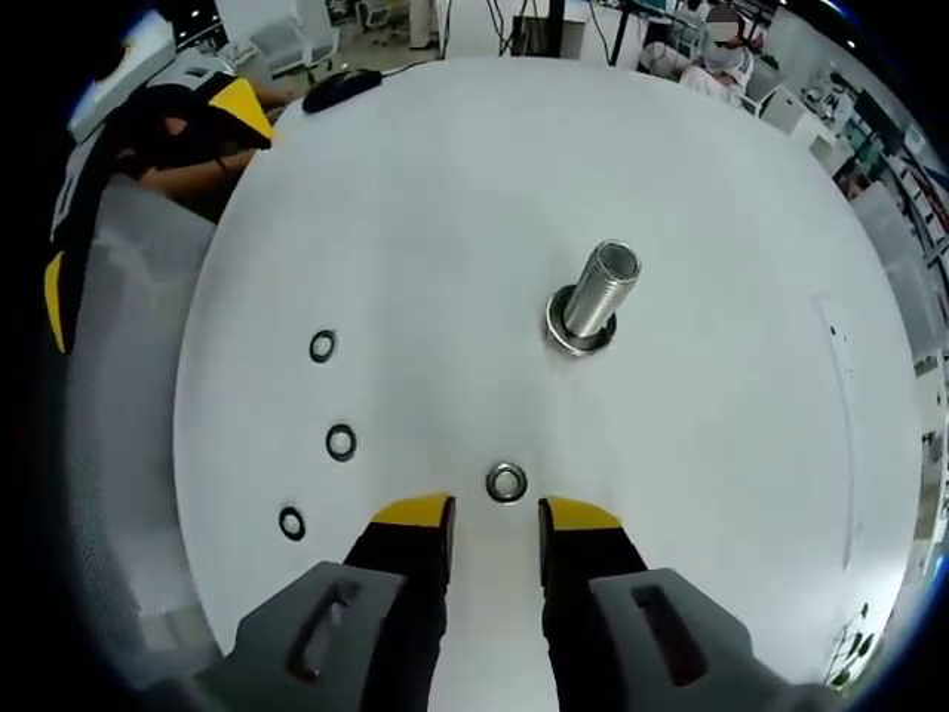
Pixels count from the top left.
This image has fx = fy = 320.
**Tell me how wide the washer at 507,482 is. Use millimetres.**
About 19 mm

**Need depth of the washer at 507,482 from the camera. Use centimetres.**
About 13.6 cm

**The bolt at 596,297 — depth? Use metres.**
About 0.110 m

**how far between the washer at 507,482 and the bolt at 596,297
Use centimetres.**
About 8.9 cm

